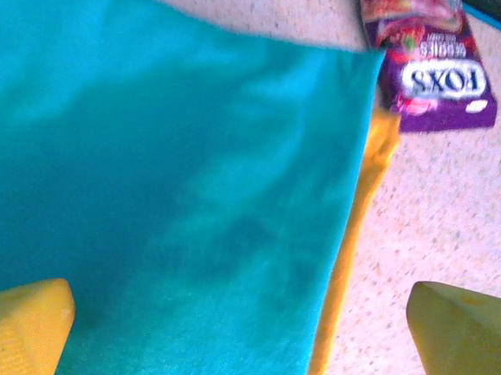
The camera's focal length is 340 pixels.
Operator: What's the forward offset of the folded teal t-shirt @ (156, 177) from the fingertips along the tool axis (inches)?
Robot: Around 1.9 in to go.
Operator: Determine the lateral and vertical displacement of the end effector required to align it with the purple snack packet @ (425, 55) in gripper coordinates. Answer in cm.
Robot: It's 16.2 cm right and 3.4 cm up in the gripper's frame.
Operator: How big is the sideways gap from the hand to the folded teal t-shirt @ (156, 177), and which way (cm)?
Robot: Maybe 3.2 cm left.
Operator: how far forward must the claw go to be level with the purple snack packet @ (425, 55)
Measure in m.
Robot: Looks like 0.245 m.
